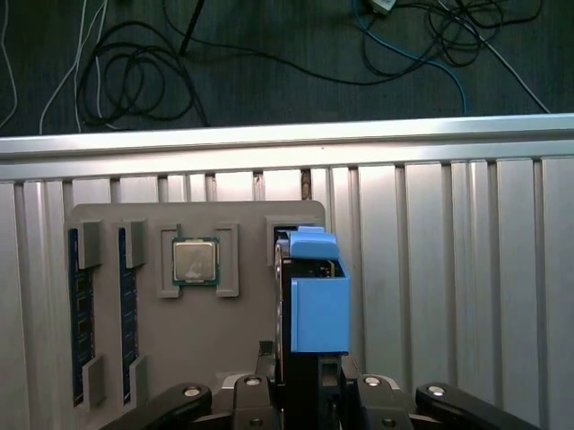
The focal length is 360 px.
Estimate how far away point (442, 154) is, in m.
0.300
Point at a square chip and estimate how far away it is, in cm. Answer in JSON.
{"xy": [195, 255], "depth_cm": 27.7}
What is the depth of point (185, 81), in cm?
113.5
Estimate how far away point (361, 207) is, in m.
0.301
